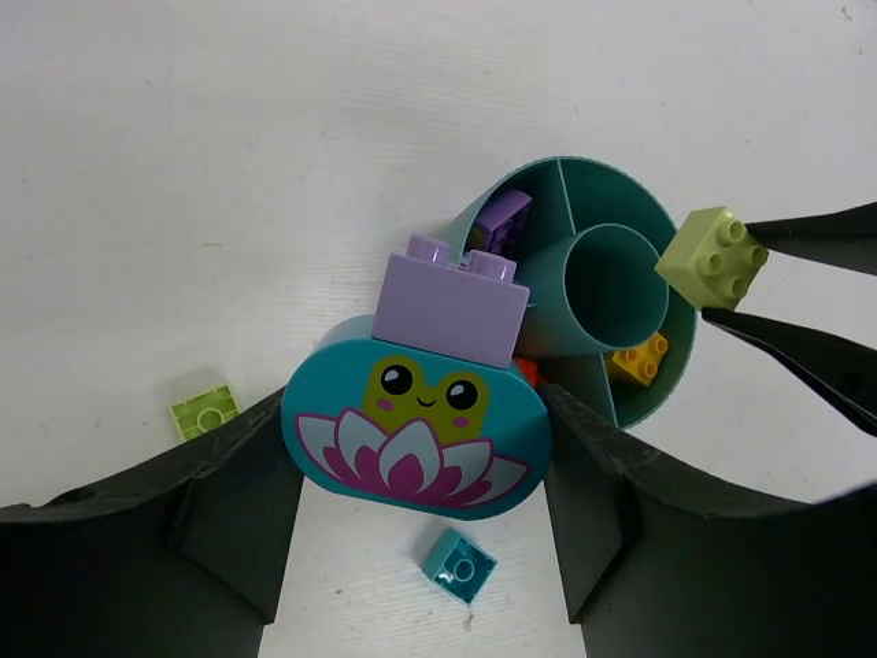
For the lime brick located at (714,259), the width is 3.6 centimeters.
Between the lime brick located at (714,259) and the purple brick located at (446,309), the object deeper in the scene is the lime brick.
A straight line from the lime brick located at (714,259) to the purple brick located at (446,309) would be 14.8 centimeters long.
